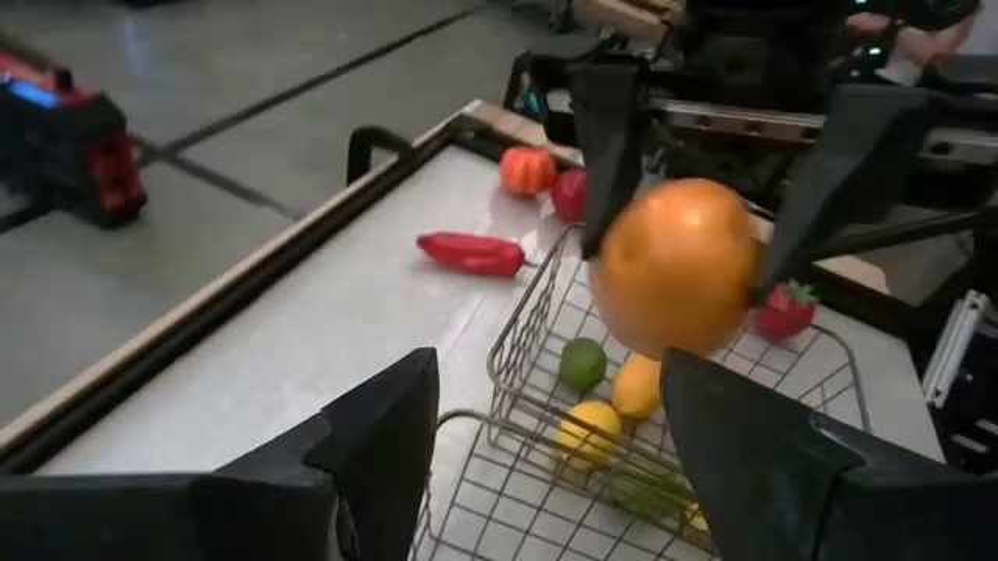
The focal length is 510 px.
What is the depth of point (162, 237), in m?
1.647
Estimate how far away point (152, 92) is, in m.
2.249
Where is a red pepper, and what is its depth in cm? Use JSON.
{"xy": [465, 251], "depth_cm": 57.3}
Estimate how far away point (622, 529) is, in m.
0.413
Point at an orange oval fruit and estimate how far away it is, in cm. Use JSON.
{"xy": [674, 270], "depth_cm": 15.4}
